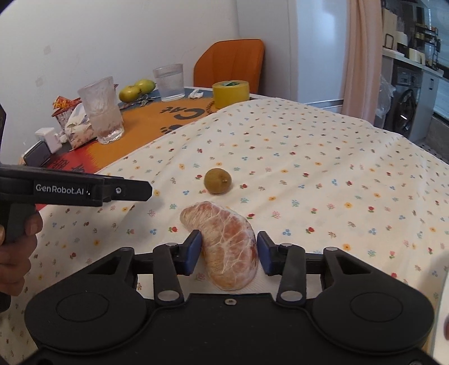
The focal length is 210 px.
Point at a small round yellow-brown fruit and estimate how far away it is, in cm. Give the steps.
Location: (217, 179)
Endpoints: (204, 181), (231, 181)
Apparent size = 231 - 204 = 27 px
Actual size ≈ 2.8 cm
Depth = focal length · actual size / apparent size = 210 · 2.8 / 27 = 21.8 cm
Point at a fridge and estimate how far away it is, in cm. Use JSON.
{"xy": [304, 36], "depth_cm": 64.7}
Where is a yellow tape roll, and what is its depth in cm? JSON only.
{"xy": [228, 93], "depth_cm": 39.8}
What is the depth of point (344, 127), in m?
0.321
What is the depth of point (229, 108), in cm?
35.5
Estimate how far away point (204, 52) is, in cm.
103.1
